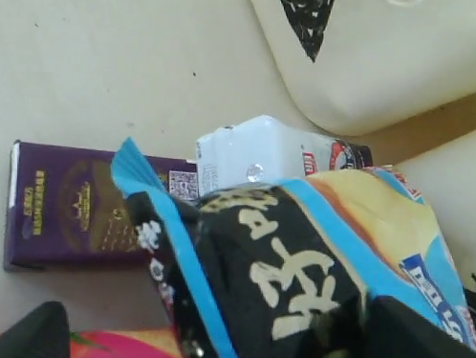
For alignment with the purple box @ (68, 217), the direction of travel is left.
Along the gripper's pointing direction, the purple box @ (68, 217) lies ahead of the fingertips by 7.5 cm.
